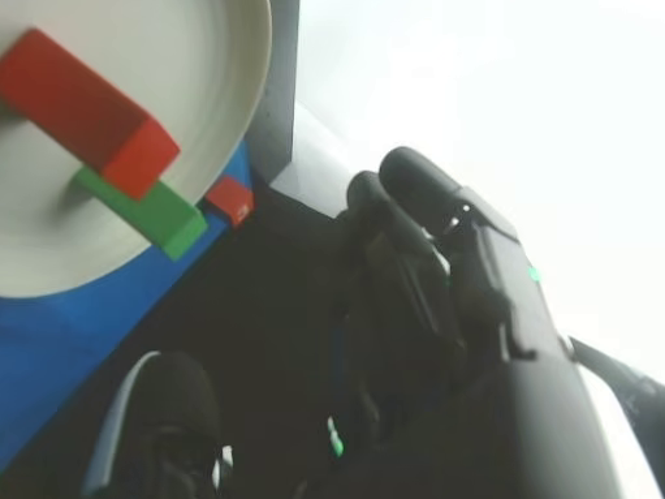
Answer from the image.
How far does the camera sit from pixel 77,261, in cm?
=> 26.5 cm
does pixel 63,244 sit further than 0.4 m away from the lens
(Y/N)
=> N
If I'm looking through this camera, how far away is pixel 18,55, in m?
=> 0.161 m
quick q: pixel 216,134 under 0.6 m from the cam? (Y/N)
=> Y
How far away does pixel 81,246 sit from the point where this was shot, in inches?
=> 10.5 in
